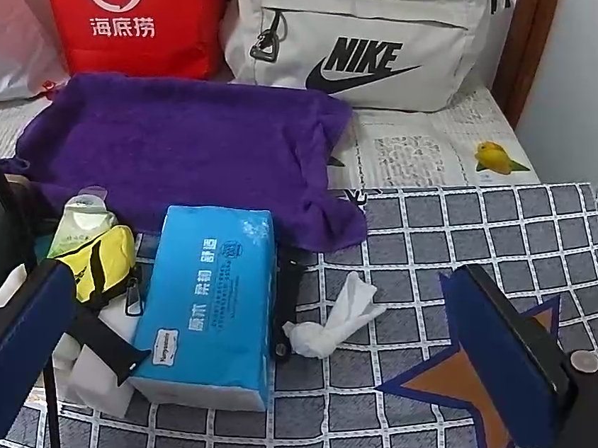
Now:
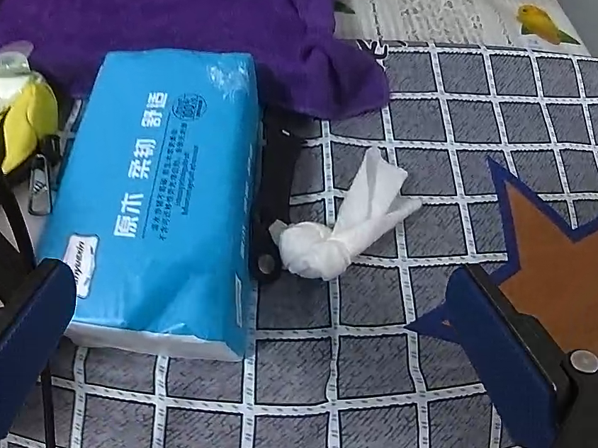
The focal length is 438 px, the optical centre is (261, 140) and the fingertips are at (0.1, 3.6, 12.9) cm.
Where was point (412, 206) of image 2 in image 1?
[379, 310]
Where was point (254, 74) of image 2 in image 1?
[271, 225]
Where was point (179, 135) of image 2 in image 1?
[226, 268]
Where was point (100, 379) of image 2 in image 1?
[167, 425]
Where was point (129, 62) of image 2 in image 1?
[186, 215]
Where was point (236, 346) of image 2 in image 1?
[264, 398]
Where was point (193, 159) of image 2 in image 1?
[236, 283]
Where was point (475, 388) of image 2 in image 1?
[422, 427]
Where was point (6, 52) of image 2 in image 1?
[84, 194]
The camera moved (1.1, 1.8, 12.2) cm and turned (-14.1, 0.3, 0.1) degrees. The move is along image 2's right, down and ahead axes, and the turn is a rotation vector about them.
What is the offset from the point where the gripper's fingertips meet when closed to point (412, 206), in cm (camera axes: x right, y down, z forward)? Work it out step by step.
Same point in image 1: (379, 310)
Lens distortion: too large to triangulate
Depth by eye ~ 22.5 cm
Right of the camera ~ 8.1 cm
Down from the camera ~ 3.6 cm
Offset = (right, down, depth) - fingertips = (8.1, 3.6, 22.5) - (0.1, 3.6, 12.9) = (8.0, 0.0, 9.6) cm
Is that point where the fingertips would close? no
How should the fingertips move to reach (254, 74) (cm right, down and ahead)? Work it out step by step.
Same point in image 1: (271, 225)
Lens distortion: too large to triangulate
Depth by eye ~ 23.6 cm
Right of the camera = (x - centre x) * depth / focal length = (254 - 261) * 23.6 / 438 = -0.4 cm
Down from the camera = (y - centre y) * depth / focal length = (74 - 140) * 23.6 / 438 = -3.6 cm
Offset = (right, down, depth) - fingertips = (-0.4, -3.6, 23.6) - (0.1, 3.6, 12.9) = (-0.5, -7.2, 10.7) cm
Is that point where the fingertips would close? no
